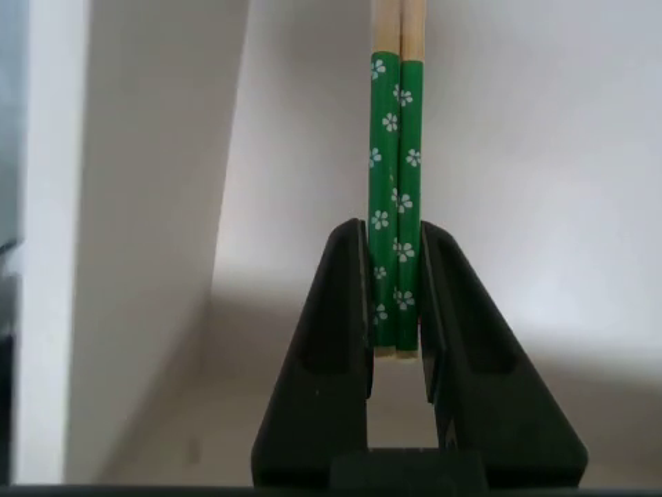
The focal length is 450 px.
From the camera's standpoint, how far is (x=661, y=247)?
258 millimetres

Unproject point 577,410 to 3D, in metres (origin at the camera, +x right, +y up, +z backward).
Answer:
(0.164, -0.108, -0.289)

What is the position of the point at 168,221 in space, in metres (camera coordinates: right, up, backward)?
(-0.080, 0.013, -0.226)

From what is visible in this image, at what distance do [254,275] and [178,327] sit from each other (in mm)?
57

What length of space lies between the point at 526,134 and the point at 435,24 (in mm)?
81

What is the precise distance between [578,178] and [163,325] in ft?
0.811

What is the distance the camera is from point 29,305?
159mm

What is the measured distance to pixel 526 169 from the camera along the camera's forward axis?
0.258m

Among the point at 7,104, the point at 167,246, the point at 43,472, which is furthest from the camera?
the point at 7,104

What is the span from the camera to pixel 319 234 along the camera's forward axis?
11.10 inches

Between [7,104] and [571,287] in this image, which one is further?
[7,104]

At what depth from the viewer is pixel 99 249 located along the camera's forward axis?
176 mm

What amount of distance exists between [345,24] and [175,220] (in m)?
0.143

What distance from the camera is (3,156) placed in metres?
0.693

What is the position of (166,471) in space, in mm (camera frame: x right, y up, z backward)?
(-81, -110, -225)

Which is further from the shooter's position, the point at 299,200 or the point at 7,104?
the point at 7,104

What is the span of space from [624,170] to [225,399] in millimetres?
278

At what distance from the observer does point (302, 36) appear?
0.828 feet

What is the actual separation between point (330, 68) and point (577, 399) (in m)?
0.262

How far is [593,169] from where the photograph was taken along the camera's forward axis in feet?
0.832

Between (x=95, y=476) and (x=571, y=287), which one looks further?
(x=571, y=287)

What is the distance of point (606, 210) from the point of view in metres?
0.258

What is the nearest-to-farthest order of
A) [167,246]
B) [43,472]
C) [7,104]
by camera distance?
1. [43,472]
2. [167,246]
3. [7,104]
